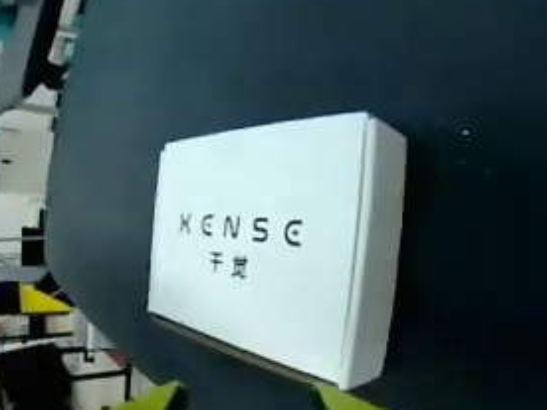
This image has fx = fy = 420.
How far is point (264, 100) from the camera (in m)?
0.32
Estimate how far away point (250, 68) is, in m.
0.33
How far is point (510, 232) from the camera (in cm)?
17.9
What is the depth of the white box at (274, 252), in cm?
26.2
